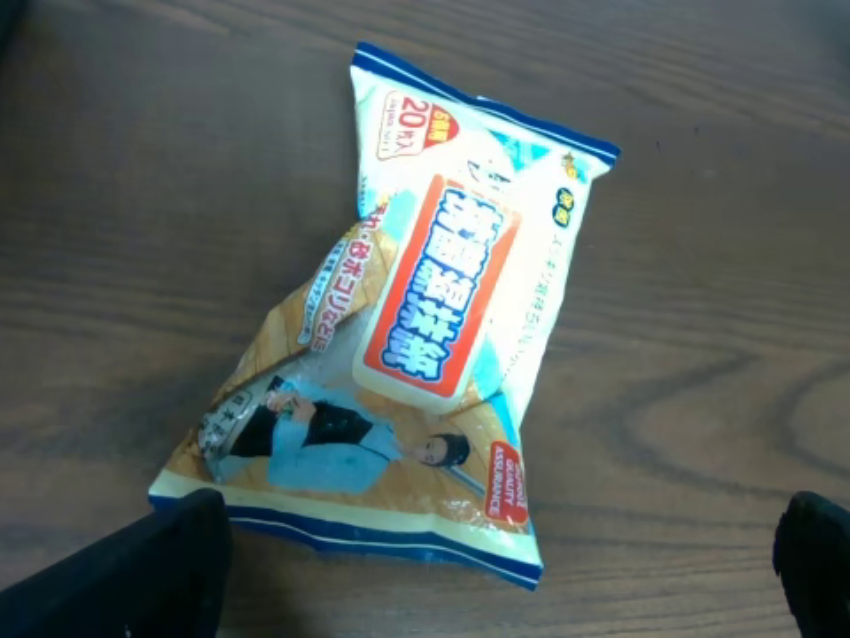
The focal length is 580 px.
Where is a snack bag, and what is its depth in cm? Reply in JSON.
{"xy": [351, 445], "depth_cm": 20.3}
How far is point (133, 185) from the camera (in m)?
0.26
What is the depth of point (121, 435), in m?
0.21
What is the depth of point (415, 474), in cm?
20.0
